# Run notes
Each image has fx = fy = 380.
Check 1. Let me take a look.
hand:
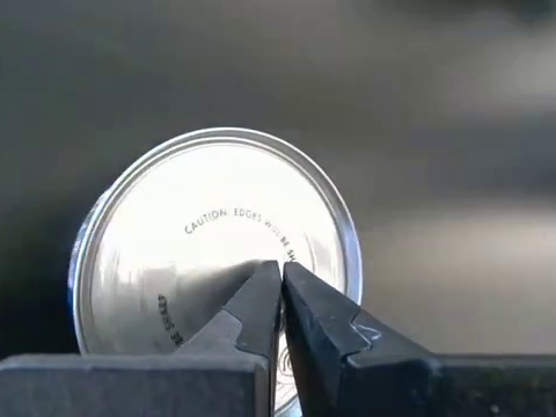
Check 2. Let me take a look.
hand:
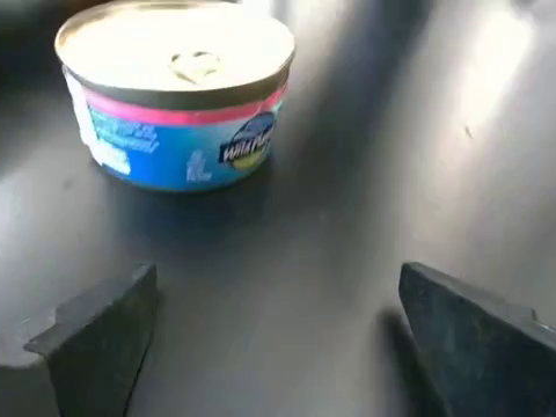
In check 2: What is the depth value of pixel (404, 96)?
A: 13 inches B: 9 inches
B: 9 inches
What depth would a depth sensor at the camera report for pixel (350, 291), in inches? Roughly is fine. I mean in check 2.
5 inches.
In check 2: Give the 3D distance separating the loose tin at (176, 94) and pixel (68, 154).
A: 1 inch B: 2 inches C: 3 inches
C: 3 inches
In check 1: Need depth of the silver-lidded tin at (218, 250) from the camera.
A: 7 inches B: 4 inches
B: 4 inches
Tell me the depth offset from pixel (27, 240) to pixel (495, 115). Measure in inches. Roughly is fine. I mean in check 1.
5 inches.
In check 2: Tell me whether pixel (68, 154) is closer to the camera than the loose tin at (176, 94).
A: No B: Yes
A: No
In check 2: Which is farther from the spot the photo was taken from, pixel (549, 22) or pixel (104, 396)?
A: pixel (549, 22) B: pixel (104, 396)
A: pixel (549, 22)
